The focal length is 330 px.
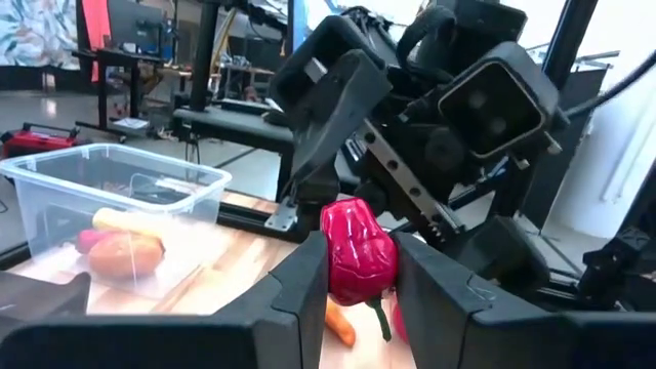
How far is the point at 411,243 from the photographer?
0.314 ft

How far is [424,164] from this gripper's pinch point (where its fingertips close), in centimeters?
10.0

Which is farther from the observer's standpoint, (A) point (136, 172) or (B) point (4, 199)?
(B) point (4, 199)

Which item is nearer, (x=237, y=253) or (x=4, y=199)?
(x=237, y=253)

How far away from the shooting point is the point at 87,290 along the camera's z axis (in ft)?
1.154

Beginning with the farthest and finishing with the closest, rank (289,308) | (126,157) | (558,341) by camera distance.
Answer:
1. (126,157)
2. (289,308)
3. (558,341)

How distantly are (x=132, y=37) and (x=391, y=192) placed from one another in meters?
4.439

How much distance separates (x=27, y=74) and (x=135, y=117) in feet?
6.547

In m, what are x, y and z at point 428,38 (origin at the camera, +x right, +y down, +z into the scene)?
(0.069, -0.105, 0.231)

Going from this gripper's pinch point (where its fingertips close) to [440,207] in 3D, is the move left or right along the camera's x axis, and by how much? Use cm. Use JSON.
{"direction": "right", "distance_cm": 5.3}

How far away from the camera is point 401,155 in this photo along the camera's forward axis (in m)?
0.193

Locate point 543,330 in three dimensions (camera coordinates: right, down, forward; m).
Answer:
(0.026, 0.017, 0.040)

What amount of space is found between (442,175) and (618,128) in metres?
4.554

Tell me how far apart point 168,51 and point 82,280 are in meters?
4.390

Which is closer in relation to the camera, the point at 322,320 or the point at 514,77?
the point at 322,320

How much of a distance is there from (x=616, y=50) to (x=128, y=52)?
16.880ft

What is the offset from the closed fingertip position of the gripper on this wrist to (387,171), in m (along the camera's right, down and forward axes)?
(0.024, -0.029, 0.089)

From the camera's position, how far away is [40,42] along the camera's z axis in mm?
4653

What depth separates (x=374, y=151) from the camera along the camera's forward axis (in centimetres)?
19.0

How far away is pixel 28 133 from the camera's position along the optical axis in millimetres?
2407

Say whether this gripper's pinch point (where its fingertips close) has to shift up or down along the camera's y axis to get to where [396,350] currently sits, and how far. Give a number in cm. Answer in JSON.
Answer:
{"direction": "down", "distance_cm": 20.5}

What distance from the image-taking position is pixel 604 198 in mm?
3698

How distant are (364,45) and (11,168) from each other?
0.492 metres

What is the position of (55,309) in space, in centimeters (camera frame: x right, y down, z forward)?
(-26.5, 11.7, 31.6)

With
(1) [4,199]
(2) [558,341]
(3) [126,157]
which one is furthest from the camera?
(1) [4,199]

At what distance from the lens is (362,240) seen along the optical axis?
9.7cm

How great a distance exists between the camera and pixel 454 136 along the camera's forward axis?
7.37 inches
